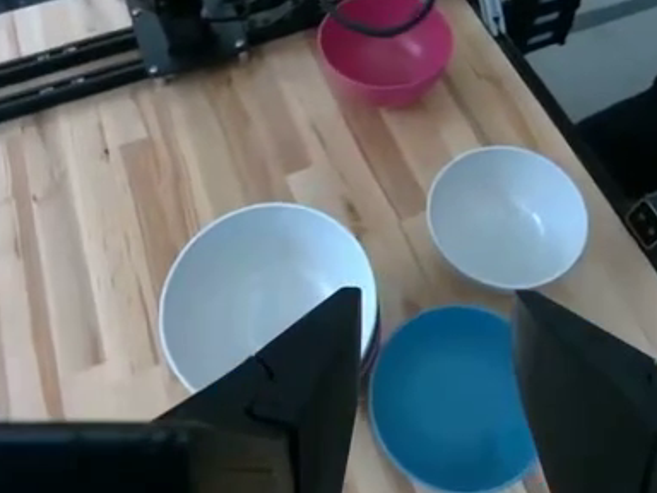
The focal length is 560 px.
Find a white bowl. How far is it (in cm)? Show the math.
Position in the image: (507, 218)
Edges: (428, 218), (587, 218)
Span in pixels = 587 − 428 = 159 px
Real span ≈ 15.1 cm
Distance from the camera = focal length × real span / span in pixels = 560 × 15.1 / 159 = 53.2 cm
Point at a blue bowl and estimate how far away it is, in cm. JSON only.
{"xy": [450, 427], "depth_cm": 49.0}
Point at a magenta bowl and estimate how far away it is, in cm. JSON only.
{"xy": [385, 71], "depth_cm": 68.9}
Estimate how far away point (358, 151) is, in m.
0.649
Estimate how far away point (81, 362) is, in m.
0.528
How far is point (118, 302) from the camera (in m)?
0.557
